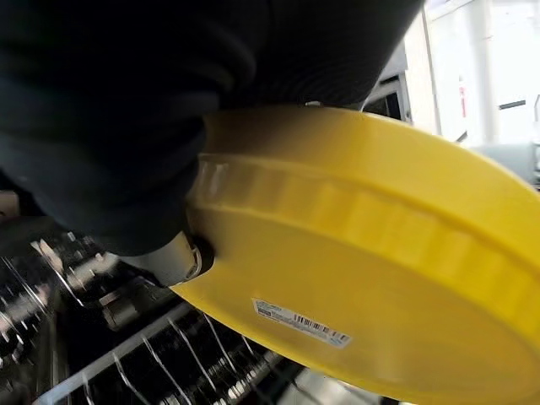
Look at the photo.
What depth does the camera see point <248, 277> at? Reply in plain English.
Answer: The picture puts point <248, 277> at a depth of 129 millimeters.
Which is the more faraway one, point <188, 169> or point <387, 283>? Reply in plain English.
Answer: Given point <188, 169> and point <387, 283>, the farther one from the lens is point <387, 283>.
Find the distance between point <403, 237> and the camera. Reply in plain English.
Answer: From the viewpoint of this photo, point <403, 237> is 81 millimeters away.
Tell me how far into the scene point <394, 206> sits, measured from the camera. Reply in plain English.
Answer: The depth of point <394, 206> is 76 millimeters.
Judging by depth only, is point <170, 195> nearer to the viewer than point <234, 323>? True or false?
Answer: true
